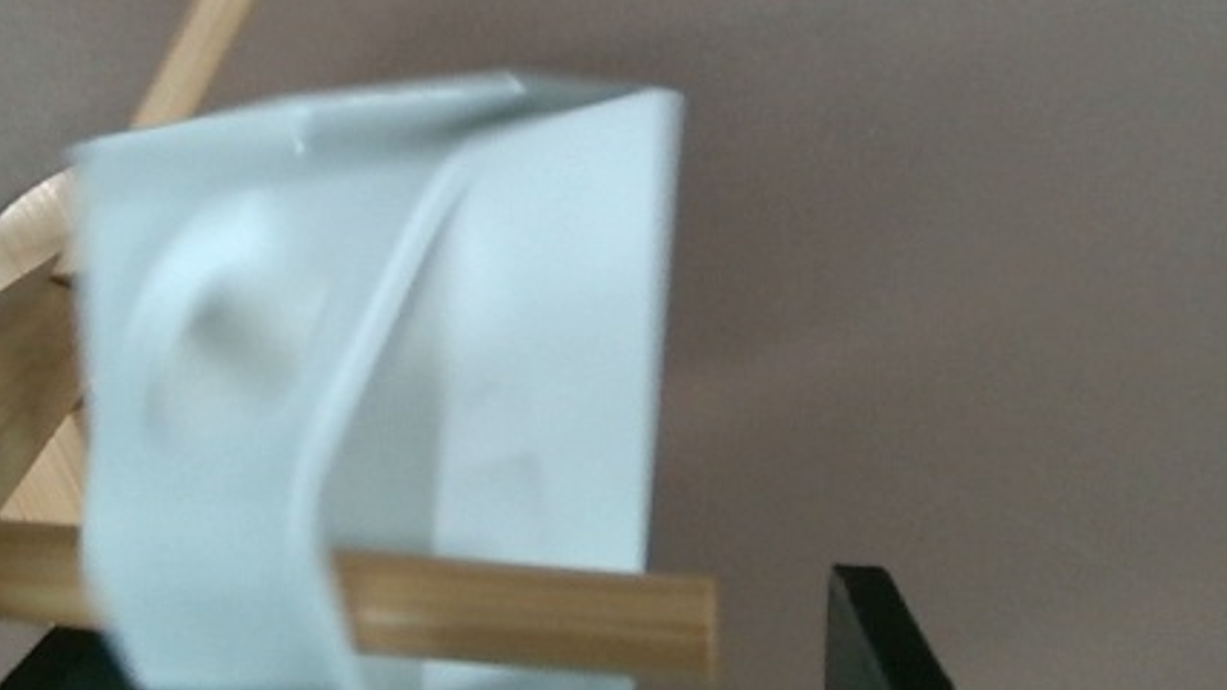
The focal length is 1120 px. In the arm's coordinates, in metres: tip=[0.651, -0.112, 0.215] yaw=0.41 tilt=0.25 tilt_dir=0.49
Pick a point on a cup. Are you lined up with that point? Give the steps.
Cup: pixel (478, 343)
Where the gripper would land: (499, 632)
Offset right in the picture: about -0.008 m
Offset up in the picture: about 0.049 m
Picture right, in the arm's axes = (cos(yaw), sin(yaw)) = (cos(0.41), sin(0.41)) = (0.917, 0.399)
Picture up, in the arm's axes = (-sin(yaw), cos(yaw)) = (-0.399, 0.917)
Move = offset right * picture right + offset up * picture up = -0.008 * (0.917, 0.399) + 0.049 * (-0.399, 0.917) = (-0.027, 0.042) m
Target = tip + move = (0.651, -0.112) + (-0.027, 0.042) = (0.624, -0.070) m
Distance to move = sqrt((-0.027)^2 + 0.042^2) = 0.050 m
Lined up (within 0.02 m)? 0.050 >= 0.02, so no
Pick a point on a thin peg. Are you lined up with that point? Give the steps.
Thin peg: pixel (530, 610)
Where the gripper would land: (499, 632)
Offset right in the picture: about -0.008 m, ignoring height (the point only appears right of the landing spot because of the viewpoint)
Offset up in the picture: about 0.027 m
Picture right, in the arm's axes = (cos(yaw), sin(yaw)) = (cos(0.41), sin(0.41)) = (0.917, 0.399)
Picture up, in the arm's axes = (-sin(yaw), cos(yaw)) = (-0.399, 0.917)
Move = offset right * picture right + offset up * picture up = -0.008 * (0.917, 0.399) + 0.027 * (-0.399, 0.917) = (-0.018, 0.022) m
Target = tip + move = (0.651, -0.112) + (-0.018, 0.022) = (0.633, -0.090) m
Distance to move = sqrt((-0.018)^2 + 0.022^2) = 0.028 m
Lined up (within 0.02 m)? 0.028 >= 0.02, so no
